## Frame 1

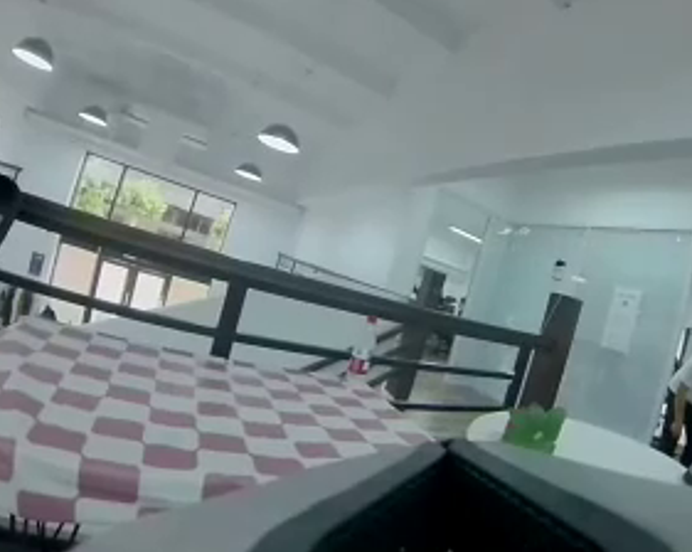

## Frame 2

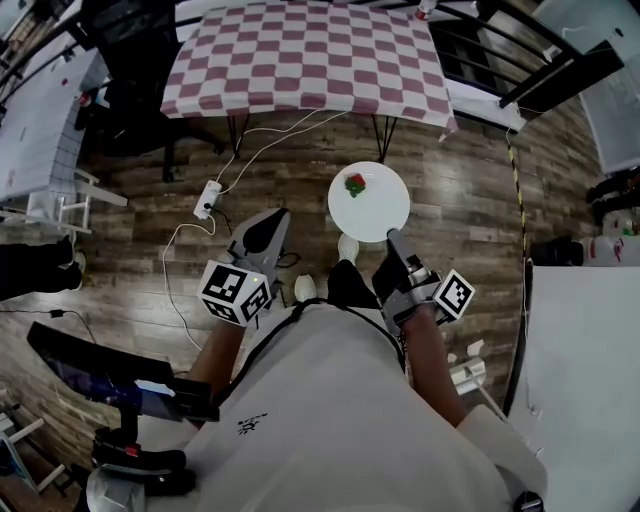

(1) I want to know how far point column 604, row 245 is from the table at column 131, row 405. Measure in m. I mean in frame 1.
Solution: 4.59 m
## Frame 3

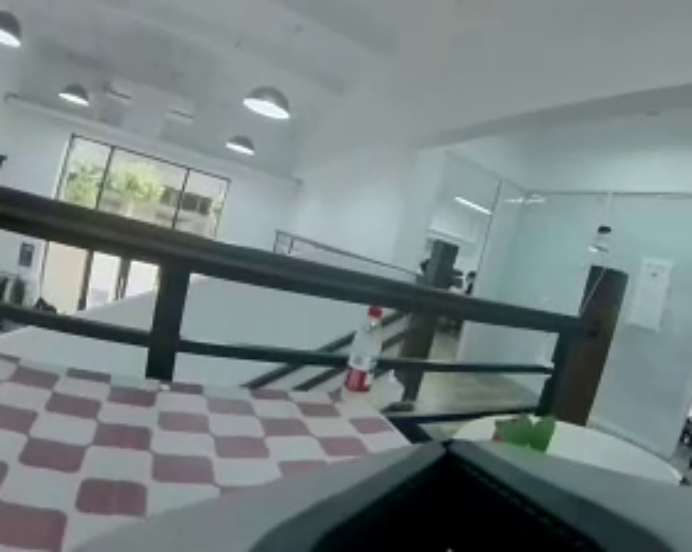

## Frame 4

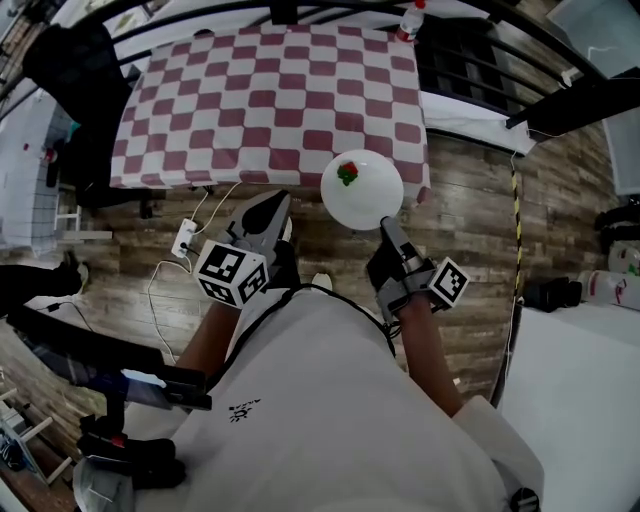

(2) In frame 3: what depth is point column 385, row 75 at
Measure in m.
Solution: 4.26 m
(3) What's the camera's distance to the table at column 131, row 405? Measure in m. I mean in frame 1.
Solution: 0.71 m
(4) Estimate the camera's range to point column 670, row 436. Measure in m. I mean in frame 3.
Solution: 2.38 m
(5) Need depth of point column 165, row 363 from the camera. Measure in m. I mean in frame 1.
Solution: 0.97 m
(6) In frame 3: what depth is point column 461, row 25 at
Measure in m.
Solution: 2.97 m
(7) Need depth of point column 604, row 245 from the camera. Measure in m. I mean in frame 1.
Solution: 3.69 m
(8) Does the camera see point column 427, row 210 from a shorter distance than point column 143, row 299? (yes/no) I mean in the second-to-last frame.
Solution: no
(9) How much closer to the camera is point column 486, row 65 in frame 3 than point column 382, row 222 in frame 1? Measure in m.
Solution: 2.13 m
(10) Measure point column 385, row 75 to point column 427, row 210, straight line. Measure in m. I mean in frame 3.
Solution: 1.84 m
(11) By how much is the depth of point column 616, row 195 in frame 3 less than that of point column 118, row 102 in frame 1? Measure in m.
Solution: 2.58 m
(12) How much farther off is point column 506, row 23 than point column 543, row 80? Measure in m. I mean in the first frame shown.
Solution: 0.62 m
